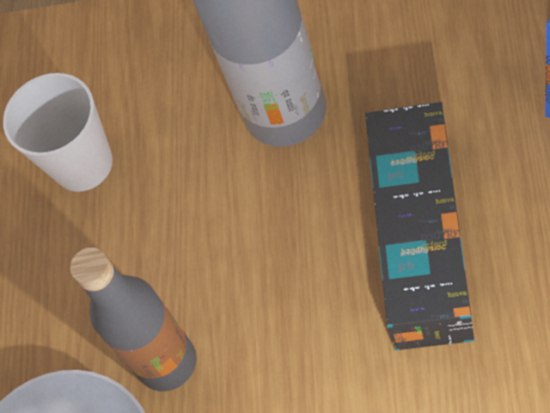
depth at the bottle at pixel [135, 323] (meters) ... 1.0
the box at pixel [418, 228] camera distance (meters) ... 1.1
distance from camera to the cup at pixel [56, 124] (meters) ... 1.3
distance camera to the spot at [190, 5] (meters) ... 1.4
depth reading for the spot at [455, 111] (meters) ... 1.2
the spot at [160, 231] camera range (meters) ... 1.2
depth of the spot at [23, 391] (meters) ... 1.1
camera-to-spot at [252, 10] distance (meters) ... 1.0
